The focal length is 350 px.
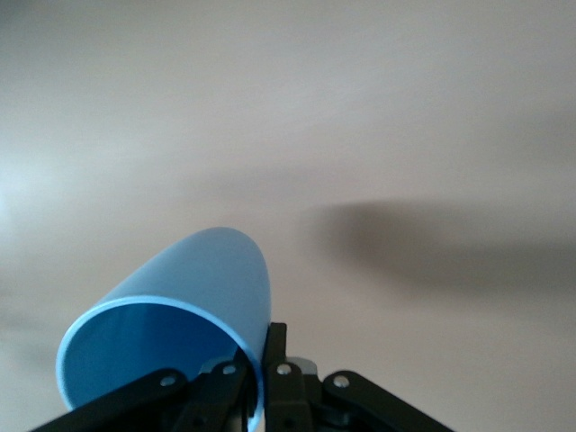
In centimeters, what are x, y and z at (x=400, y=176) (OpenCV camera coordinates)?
(8.0, -2.9, 25.3)

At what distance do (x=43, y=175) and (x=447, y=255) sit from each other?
555 millimetres

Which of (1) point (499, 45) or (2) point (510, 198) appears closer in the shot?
(1) point (499, 45)

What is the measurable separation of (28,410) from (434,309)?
3.649 ft

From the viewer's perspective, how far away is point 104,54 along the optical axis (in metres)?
0.371

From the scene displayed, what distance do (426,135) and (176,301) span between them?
0.648 ft

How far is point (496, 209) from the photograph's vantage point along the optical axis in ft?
0.748

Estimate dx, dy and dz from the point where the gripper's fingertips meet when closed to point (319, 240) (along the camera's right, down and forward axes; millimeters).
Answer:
(37, -39, 139)

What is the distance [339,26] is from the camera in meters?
0.242

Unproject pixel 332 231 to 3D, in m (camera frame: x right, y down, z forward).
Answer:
(0.036, 0.012, 0.294)

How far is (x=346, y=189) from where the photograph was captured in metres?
0.277

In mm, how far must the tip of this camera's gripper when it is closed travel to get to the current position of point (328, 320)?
171

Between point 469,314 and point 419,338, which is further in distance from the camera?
point 419,338

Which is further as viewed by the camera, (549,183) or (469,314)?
(469,314)

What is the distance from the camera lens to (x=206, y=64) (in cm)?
30.8

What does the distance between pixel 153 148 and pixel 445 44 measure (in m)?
0.296

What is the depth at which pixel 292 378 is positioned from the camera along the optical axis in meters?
0.113

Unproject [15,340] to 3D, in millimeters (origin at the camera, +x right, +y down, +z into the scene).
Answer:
(-634, 285, 796)

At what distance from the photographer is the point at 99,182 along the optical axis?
0.446 metres

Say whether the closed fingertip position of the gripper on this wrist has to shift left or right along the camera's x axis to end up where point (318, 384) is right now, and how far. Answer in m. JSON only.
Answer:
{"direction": "right", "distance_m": 0.020}

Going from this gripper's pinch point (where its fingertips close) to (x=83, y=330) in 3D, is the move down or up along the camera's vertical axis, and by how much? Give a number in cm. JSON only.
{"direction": "up", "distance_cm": 1.9}

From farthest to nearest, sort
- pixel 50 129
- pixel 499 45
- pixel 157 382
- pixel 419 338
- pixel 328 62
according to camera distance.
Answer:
pixel 50 129
pixel 419 338
pixel 328 62
pixel 499 45
pixel 157 382

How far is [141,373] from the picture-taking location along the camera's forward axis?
15.5cm

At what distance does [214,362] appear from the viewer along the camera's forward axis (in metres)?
0.134

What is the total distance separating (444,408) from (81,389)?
0.281 meters

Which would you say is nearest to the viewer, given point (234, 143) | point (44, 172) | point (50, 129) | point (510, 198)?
point (510, 198)

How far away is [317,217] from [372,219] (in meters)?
0.048
